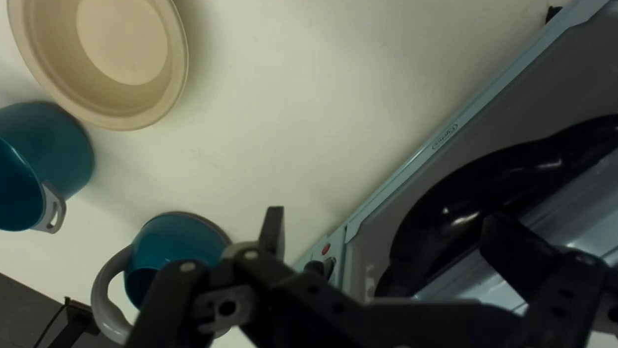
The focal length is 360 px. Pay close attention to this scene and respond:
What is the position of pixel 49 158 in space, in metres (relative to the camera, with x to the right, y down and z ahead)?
(-0.245, -0.014, 0.343)

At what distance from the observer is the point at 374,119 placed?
1.122ft

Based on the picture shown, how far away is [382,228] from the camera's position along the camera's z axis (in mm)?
304

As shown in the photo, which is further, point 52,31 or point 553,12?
point 52,31

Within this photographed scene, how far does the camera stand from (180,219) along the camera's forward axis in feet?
1.367

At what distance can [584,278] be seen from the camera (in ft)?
0.330

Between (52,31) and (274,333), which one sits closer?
(274,333)

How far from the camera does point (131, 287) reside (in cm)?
40.2

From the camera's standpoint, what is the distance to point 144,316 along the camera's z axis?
3.52 inches

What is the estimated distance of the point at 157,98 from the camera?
0.329 m

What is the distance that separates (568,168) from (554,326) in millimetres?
84

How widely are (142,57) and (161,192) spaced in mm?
151

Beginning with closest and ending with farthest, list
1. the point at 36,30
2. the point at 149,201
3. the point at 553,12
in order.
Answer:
the point at 553,12 → the point at 36,30 → the point at 149,201

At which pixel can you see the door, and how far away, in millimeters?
(536, 101), 227 millimeters

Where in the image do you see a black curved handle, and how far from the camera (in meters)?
(436,217), 0.163 meters

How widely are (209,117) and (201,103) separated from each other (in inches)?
0.61

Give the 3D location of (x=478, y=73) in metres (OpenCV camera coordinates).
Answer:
(0.145, -0.086, 0.310)

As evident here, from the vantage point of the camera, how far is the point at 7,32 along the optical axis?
35.7 centimetres

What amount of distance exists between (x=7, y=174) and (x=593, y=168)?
0.516m
